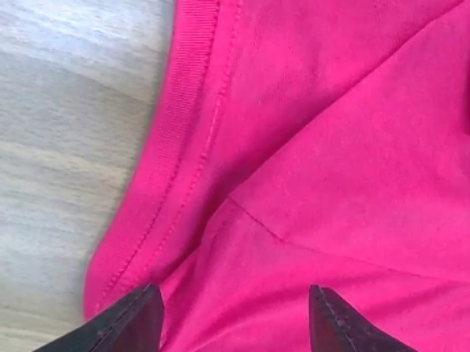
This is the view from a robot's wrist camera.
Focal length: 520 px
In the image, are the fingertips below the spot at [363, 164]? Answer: Yes.
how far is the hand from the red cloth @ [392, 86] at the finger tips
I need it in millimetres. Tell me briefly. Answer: 128 mm.
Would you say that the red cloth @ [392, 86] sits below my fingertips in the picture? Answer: No.
